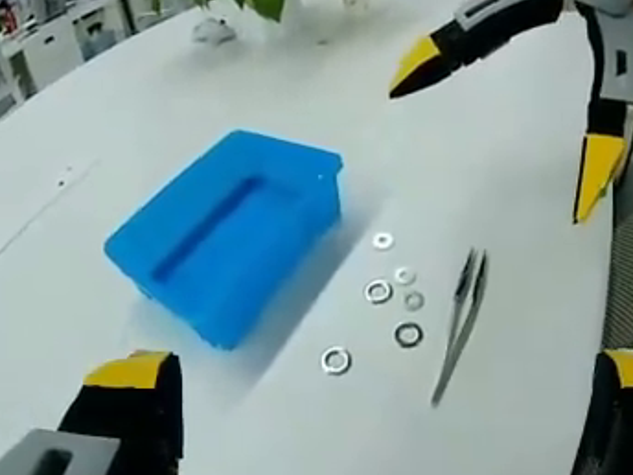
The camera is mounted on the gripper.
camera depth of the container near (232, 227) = 34 cm
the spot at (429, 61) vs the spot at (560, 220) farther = The spot at (560, 220)
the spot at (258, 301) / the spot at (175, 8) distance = 233 cm
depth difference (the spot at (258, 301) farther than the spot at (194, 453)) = 6 cm
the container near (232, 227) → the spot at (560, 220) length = 28 cm
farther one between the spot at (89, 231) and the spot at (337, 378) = The spot at (89, 231)
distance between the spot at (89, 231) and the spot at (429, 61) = 37 cm
